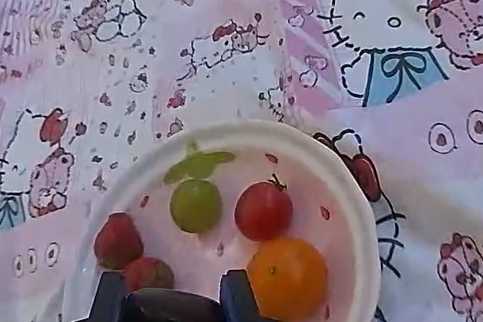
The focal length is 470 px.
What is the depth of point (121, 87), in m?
0.390
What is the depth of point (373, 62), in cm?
25.6
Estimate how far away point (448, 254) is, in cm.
19.5
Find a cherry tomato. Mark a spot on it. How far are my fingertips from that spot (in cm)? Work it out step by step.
Where the fingertips would meet: pixel (177, 296), depth: about 12.9 cm
Cherry tomato: pixel (262, 211), depth: about 25.4 cm
Ahead = object depth - fingertip depth = 25.4 - 12.9 = 12.5 cm
Right of the fingertips: about 4.7 cm
Down from the fingertips: about -1.2 cm
Distance = sqrt(ahead^2 + right^2 + down^2) = sqrt(12.5^2 + 4.7^2 + (-1.2)^2) = 13.4 cm
